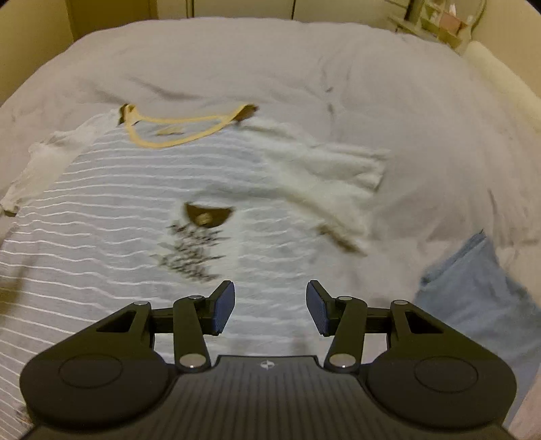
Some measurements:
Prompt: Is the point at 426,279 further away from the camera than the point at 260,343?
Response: Yep.

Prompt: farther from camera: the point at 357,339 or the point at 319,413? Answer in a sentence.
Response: Seen from the camera, of the point at 357,339 and the point at 319,413 the further one is the point at 357,339.

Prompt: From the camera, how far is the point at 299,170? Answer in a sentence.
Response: By my estimate, the point at 299,170 is 12.4 inches from the camera.

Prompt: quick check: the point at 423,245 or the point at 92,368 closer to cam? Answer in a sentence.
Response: In this photo, of the point at 423,245 and the point at 92,368, the one closer to the camera is the point at 92,368.

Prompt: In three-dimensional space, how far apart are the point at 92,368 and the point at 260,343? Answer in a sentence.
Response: The point at 260,343 lies at a distance from the point at 92,368 of about 6.9 inches.

